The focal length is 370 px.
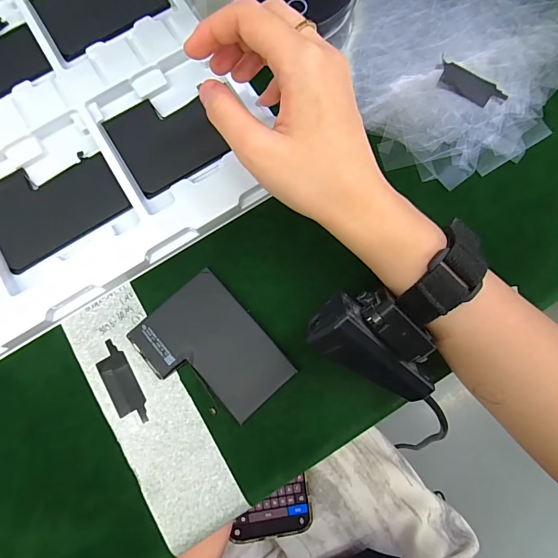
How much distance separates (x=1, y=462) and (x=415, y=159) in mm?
337

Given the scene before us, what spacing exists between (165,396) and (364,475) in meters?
0.240

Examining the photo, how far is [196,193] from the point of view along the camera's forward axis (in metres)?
0.254

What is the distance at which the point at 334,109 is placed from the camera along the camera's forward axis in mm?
173

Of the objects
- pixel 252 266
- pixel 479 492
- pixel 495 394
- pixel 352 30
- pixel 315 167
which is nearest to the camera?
pixel 315 167

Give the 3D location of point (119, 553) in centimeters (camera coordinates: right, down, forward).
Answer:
(-9.4, 16.3, 22.0)

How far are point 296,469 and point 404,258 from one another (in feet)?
0.469

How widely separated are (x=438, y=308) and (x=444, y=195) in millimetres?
106

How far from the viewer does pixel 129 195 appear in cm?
25.1

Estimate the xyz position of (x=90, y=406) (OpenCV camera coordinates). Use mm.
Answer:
(-120, 81, 237)

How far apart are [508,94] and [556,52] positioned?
0.179 ft

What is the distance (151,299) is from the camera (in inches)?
9.90

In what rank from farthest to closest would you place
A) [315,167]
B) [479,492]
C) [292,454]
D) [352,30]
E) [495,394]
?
[479,492] > [352,30] > [292,454] > [495,394] > [315,167]

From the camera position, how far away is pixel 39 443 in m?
0.235

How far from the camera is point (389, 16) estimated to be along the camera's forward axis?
286 mm

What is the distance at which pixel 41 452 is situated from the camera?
234 mm

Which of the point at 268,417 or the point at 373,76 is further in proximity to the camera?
the point at 373,76

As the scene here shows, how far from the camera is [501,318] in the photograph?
0.189 metres

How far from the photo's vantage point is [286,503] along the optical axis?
13.69 inches

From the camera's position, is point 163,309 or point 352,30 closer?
point 163,309

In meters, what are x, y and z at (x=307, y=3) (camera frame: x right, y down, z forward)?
(0.020, -0.195, 0.263)

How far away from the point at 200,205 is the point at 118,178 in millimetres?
60

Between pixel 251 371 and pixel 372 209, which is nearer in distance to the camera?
pixel 372 209
